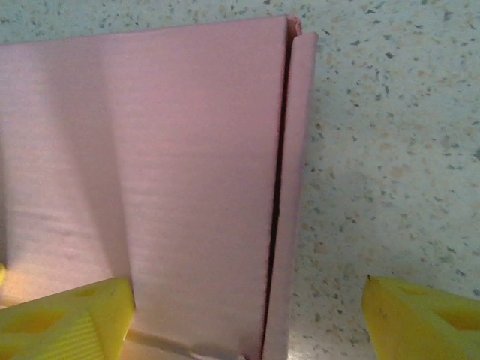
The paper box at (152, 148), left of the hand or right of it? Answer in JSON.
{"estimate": "left"}
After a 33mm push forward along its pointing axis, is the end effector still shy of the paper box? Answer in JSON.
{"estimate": false}
